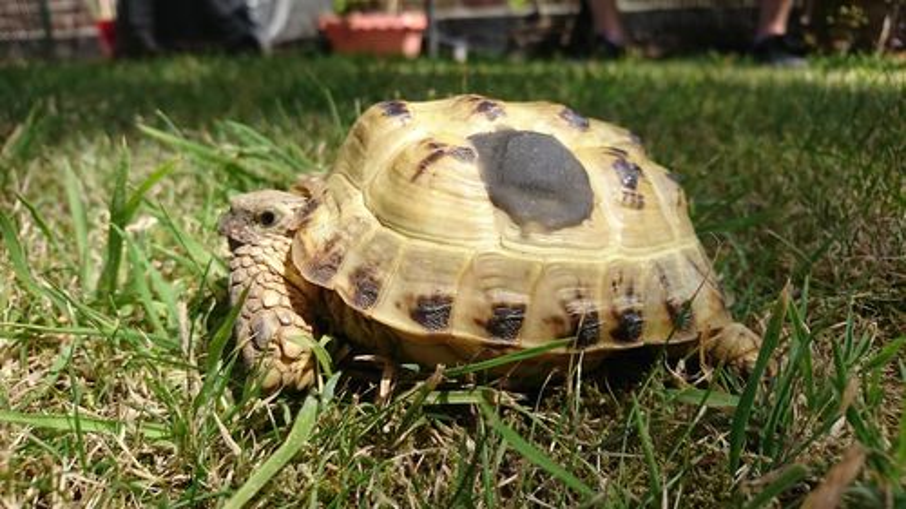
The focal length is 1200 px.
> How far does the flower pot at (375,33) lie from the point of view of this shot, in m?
4.86
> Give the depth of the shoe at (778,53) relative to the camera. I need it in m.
3.56
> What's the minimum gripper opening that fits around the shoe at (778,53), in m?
0.09
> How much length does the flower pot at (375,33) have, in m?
0.42
